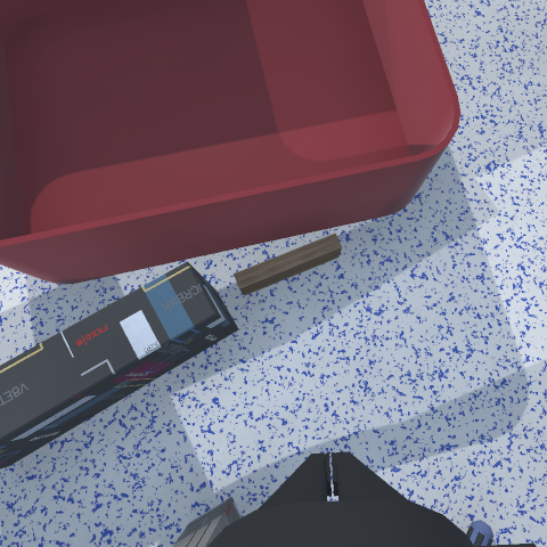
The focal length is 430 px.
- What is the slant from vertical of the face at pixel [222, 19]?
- Approximately 90°.
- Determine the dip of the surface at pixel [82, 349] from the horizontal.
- Approximately 0°.
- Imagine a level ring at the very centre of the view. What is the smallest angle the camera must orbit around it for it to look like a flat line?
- Approximately 77°.
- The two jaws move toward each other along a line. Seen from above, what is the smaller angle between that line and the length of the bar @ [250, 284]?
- Approximately 20°.
